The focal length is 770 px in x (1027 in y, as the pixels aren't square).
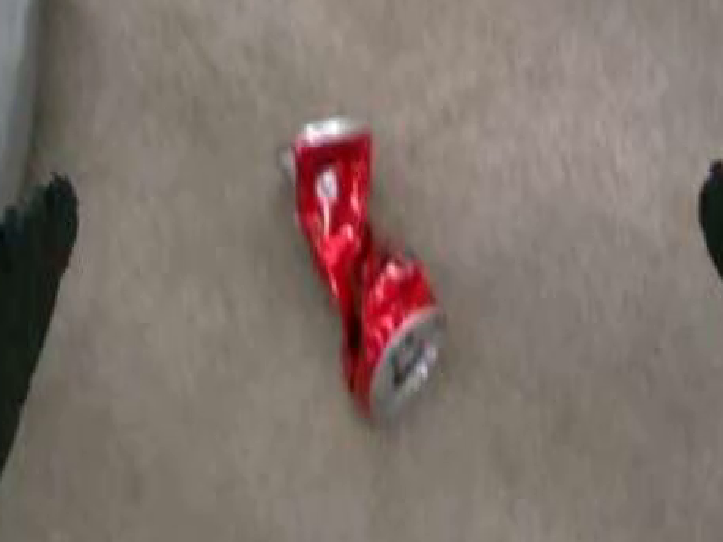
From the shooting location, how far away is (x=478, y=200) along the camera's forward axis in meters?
0.456

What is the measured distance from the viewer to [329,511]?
40.6cm

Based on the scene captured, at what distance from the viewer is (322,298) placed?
0.442 metres

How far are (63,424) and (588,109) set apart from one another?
338mm

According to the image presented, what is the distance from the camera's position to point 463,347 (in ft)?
1.416

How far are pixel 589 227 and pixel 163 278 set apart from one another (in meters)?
0.250

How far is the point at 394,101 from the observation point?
0.475m

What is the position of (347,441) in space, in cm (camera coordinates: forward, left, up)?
(41.7, 0.8, -6.8)

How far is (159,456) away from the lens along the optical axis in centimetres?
41.1

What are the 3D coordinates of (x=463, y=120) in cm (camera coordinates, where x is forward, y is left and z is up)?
(47.2, -6.3, 7.0)

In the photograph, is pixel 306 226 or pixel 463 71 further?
pixel 463 71

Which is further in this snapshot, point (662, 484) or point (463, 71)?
point (463, 71)

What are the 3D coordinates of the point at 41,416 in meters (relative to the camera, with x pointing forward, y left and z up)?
(0.414, 0.174, -0.059)

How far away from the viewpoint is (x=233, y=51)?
1.605 feet

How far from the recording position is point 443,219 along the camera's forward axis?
0.452 m

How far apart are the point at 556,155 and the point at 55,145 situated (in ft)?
1.012

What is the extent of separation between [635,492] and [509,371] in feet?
0.258

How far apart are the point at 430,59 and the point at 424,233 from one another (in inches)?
3.65

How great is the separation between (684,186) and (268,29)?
0.267 metres

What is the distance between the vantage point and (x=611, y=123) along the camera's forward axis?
0.475 metres
